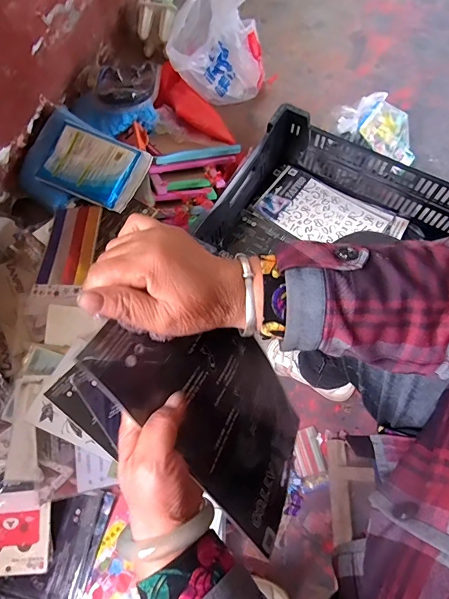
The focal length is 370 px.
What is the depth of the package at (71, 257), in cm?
74.7
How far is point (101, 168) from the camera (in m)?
0.79
